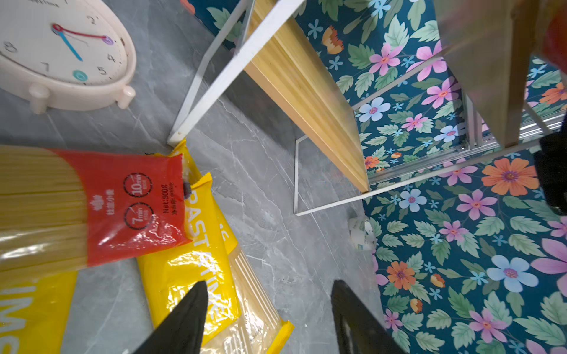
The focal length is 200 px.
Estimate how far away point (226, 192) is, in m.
0.315
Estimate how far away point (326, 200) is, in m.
0.580
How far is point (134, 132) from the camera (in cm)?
23.8
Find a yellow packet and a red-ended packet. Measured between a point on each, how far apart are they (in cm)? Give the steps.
Yellow packet: pixel (174, 268), depth ≈ 19.5 cm
Red-ended packet: pixel (91, 209), depth ≈ 14.5 cm
Offset across the image ≈ 7.1 cm
Depth offset = 19.5 − 14.5 = 5.0 cm
Distance = √(offset across the image² + depth offset²) = √(7.1² + 5.0²) = 8.7 cm
